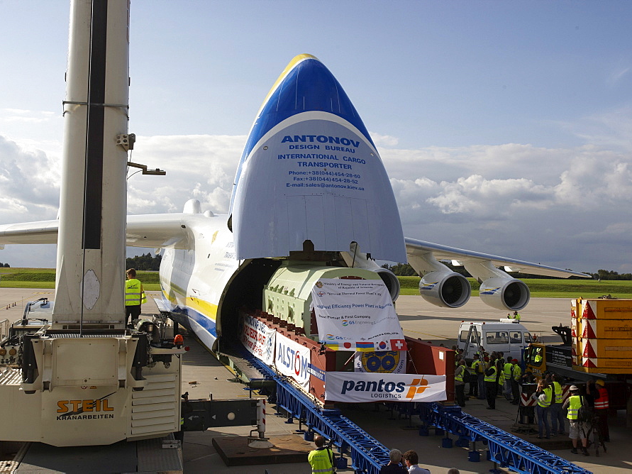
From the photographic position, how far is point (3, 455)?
23.5ft

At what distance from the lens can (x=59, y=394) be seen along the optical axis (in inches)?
265

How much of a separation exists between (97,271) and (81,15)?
3.23m

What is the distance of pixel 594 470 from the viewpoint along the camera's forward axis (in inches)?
343

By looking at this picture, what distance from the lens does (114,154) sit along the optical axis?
24.7 ft

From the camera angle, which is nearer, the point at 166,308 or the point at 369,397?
the point at 369,397

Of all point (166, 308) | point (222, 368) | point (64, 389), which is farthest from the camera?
point (166, 308)

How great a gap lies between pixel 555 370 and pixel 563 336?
133cm

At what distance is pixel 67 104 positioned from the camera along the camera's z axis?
7.45 meters

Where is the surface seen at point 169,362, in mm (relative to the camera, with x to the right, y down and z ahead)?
(-1816, 1548, 7354)

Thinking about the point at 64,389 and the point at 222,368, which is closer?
the point at 64,389

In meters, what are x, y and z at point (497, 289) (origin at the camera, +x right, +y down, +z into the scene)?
(6.14, 1.77, 20.34)

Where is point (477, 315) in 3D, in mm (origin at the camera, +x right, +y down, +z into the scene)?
(10146, 4942, 37850)

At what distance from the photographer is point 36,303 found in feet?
59.2

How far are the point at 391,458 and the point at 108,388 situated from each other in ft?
10.7

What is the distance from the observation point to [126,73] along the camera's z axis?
25.3ft

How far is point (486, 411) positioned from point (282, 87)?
8405 mm

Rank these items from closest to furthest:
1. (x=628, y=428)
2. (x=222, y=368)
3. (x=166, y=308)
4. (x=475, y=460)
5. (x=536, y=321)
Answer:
(x=475, y=460) < (x=628, y=428) < (x=222, y=368) < (x=166, y=308) < (x=536, y=321)

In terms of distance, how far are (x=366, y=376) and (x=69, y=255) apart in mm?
4992

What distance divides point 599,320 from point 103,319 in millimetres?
8577

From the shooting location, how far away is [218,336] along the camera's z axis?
15.3 meters

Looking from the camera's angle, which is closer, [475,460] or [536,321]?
[475,460]

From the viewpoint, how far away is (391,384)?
31.9 feet
